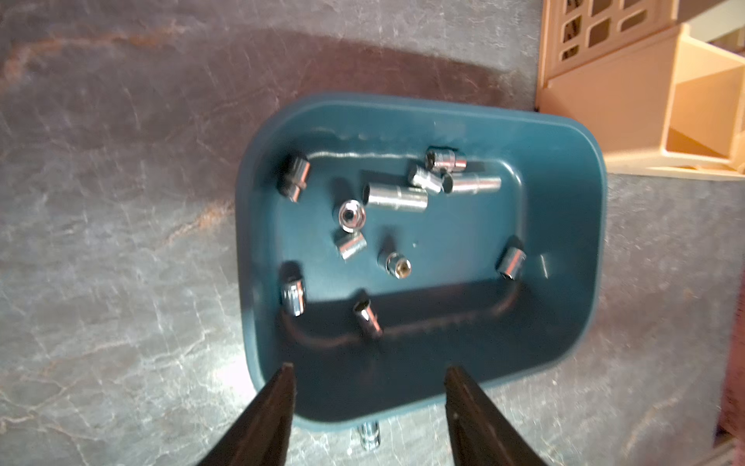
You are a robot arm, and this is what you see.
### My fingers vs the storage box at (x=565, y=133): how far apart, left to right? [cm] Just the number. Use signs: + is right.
13.3

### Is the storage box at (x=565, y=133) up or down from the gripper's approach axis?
up

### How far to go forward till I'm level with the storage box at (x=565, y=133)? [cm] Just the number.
12.3

